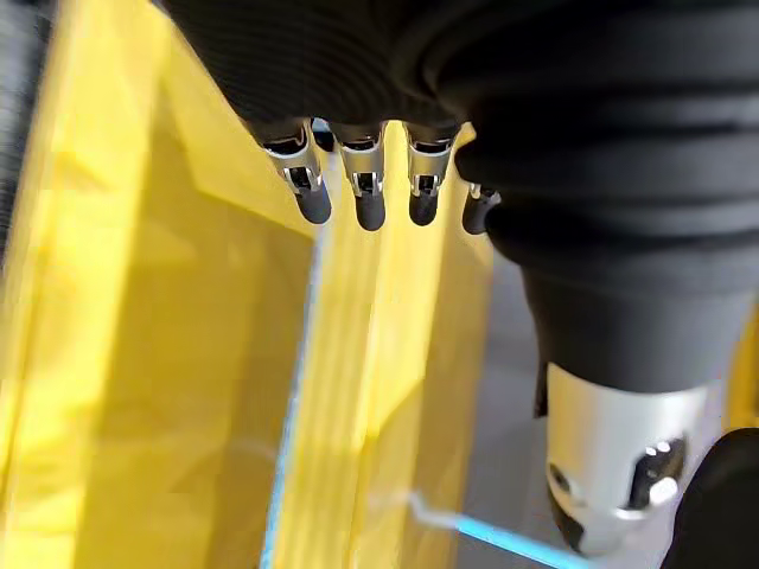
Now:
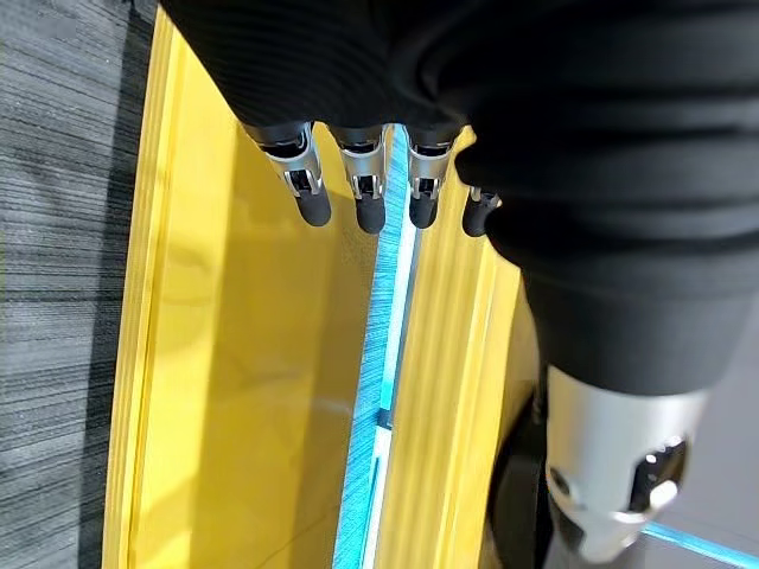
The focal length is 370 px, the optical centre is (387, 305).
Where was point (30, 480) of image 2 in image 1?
out of view
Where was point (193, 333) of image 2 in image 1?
[80, 368]
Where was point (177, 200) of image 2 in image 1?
[70, 218]
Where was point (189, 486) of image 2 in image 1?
[63, 550]
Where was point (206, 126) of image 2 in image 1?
[115, 142]
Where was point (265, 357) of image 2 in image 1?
[171, 395]
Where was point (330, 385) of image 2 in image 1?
[251, 425]
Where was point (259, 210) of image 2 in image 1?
[173, 234]
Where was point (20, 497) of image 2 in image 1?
out of view
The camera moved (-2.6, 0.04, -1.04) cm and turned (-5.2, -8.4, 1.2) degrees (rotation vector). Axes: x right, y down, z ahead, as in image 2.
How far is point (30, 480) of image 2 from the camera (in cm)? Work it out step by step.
Match in image 1: out of view, so can't triangulate
Depth by eye ≈ 46.0 cm
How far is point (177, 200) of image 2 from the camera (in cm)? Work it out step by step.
Match in image 1: (70, 218)
Lens distortion: small
With the camera's turn undone = (70, 218) rotated by (5.2, 8.4, -1.2) degrees = (146, 198)
Disparity in x = 146 − 177 = -31 px
Pixels from centre = 146 − 387 = -241 px
Depth = (focal length × move right − pixels from centre × move ahead) ÷ disparity = (370 × (-2.6) − (-241) × (-1.04)) ÷ (-31) = (-962 − 250.64) ÷ (-31) = -1212.64 ÷ (-31) = 39.1 cm
